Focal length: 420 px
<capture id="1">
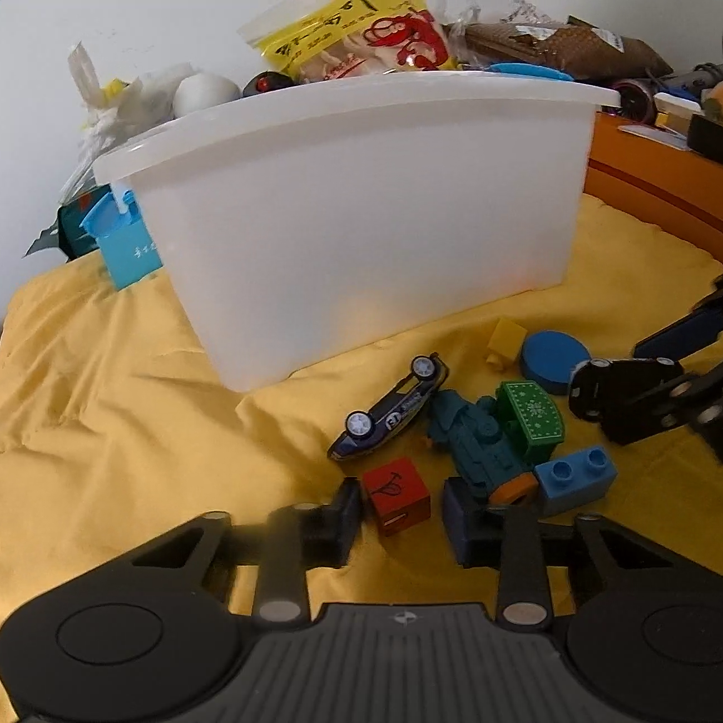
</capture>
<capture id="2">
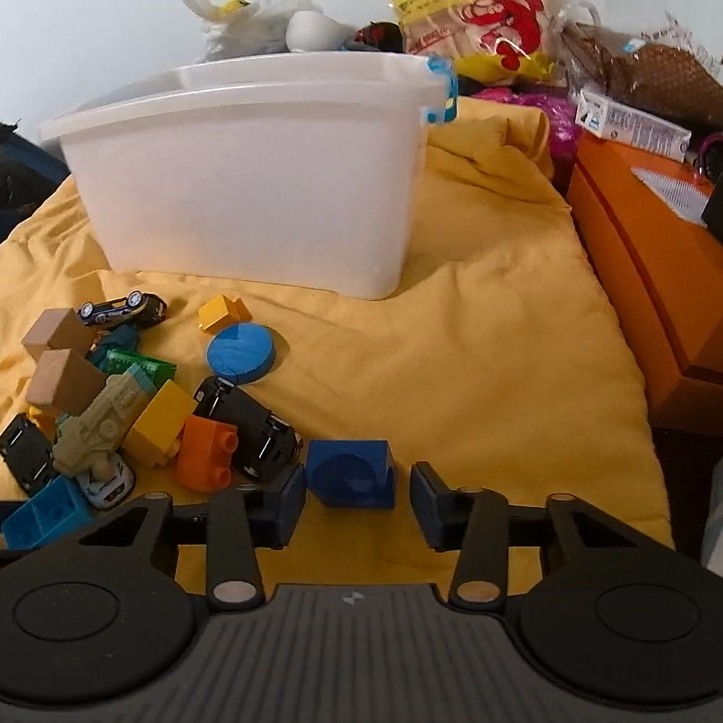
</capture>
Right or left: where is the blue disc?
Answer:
left
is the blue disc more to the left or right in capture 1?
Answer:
right
